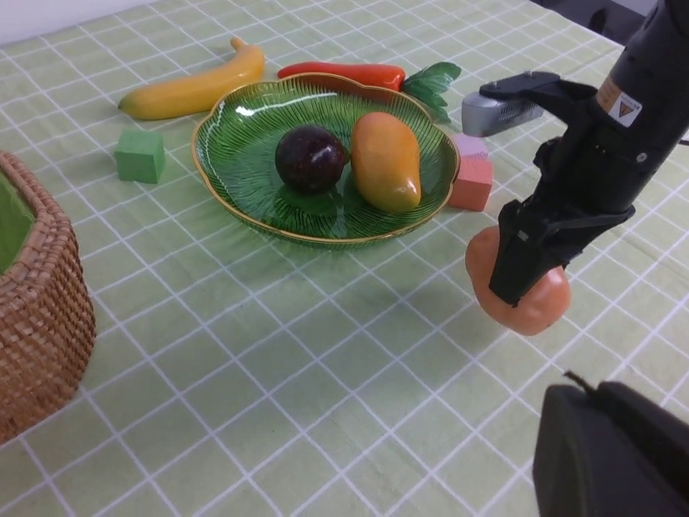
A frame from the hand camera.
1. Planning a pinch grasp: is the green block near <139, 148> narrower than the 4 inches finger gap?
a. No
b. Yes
b
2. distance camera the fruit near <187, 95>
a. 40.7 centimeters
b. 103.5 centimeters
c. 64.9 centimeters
c
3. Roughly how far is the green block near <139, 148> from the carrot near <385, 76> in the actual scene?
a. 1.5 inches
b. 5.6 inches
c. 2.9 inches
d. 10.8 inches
d
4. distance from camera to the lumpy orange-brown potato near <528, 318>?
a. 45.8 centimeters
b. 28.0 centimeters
a
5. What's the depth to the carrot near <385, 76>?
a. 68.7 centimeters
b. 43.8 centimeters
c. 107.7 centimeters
a
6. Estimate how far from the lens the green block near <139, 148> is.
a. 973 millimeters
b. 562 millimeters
b
